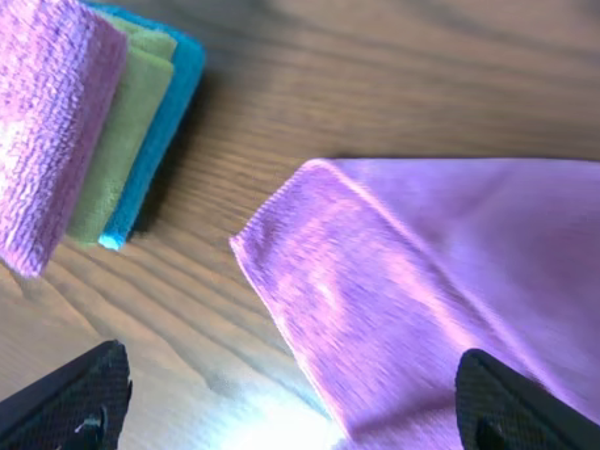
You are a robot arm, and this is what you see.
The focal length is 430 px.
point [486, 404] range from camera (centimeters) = 8.2
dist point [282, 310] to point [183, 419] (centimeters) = 8.1
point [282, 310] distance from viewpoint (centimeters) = 22.2
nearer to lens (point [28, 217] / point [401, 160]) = point [28, 217]
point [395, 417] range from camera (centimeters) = 19.2
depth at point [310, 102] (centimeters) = 24.5
